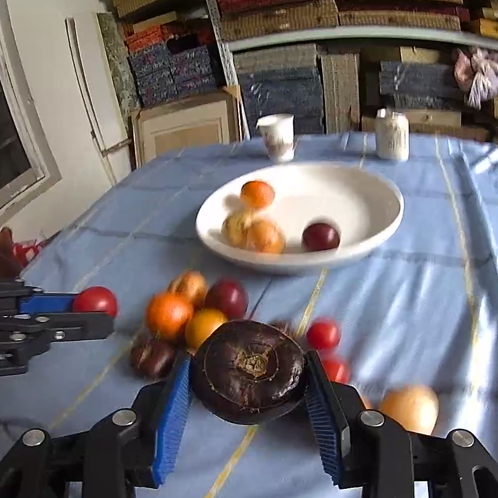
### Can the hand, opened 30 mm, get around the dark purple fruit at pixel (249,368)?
no

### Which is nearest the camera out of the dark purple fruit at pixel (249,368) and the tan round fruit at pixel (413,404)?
the dark purple fruit

